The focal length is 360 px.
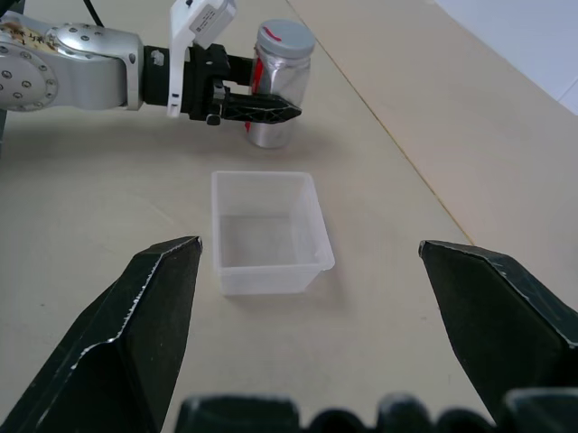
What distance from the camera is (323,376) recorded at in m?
0.240

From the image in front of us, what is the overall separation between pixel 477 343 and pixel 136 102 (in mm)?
310

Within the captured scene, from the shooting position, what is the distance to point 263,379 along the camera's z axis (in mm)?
231

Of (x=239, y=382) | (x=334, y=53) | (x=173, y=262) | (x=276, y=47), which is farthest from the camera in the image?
(x=334, y=53)

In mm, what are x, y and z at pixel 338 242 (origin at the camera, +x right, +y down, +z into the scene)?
(48, 24, 318)

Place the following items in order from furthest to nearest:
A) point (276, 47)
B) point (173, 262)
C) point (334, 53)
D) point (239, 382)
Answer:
point (334, 53) > point (276, 47) > point (239, 382) > point (173, 262)

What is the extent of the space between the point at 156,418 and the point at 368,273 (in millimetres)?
255

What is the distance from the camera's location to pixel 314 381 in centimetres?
23.7

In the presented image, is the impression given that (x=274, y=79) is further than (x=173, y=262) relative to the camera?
Yes

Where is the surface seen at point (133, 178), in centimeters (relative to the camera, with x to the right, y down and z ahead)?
(-13.4, -3.3, 31.5)

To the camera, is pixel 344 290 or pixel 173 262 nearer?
pixel 173 262

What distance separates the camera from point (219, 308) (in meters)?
0.257

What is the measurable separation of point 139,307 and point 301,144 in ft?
1.142

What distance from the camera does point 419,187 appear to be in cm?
39.3

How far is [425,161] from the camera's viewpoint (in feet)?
1.396

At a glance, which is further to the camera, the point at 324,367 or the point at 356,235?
the point at 356,235

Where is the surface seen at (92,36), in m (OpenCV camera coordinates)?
(-0.148, -0.138, 0.272)

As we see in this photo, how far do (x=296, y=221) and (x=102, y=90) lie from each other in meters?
0.194

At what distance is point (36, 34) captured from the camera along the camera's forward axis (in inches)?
10.26

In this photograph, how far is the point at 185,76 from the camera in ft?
0.977

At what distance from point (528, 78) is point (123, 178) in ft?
2.448

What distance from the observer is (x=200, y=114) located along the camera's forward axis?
32.4 cm

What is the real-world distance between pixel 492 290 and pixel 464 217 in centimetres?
33.9
